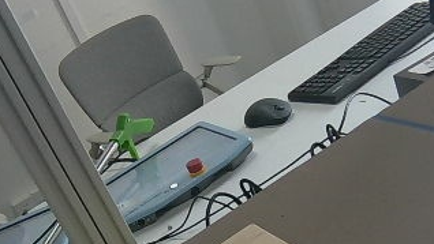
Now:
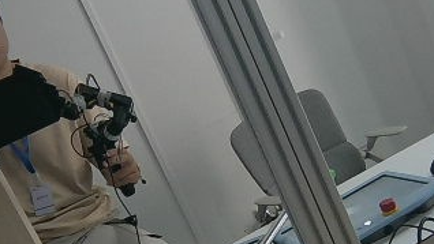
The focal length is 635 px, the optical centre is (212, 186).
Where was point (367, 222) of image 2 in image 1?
[174, 185]
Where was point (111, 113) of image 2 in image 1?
out of view
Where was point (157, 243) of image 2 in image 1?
out of view
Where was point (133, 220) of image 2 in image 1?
out of view
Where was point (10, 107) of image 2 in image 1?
out of view
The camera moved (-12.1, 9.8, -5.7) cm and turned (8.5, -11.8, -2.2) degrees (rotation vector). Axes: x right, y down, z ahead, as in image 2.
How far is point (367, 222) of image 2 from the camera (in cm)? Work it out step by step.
Match in image 1: (174, 185)
Lens distortion: small
With the camera's turn undone = (174, 185) rotated by (-8.5, 11.8, 2.2) degrees = (304, 282)
Shift in x = 304 - 367 = -63 px
Pixels from centre = 304 - 212 = 92 px
Depth = (focal length * move right - pixels from centre * move ahead) / shift = (635 * (-12.1) - 92 * (-5.7)) / (-63) = (-7683.5 - (-524.4)) / (-63) = -7159.1 / (-63) = 113.6 cm
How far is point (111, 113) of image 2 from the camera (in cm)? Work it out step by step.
Match in image 1: out of view, so can't triangulate
Depth by eye ~ 136.1 cm
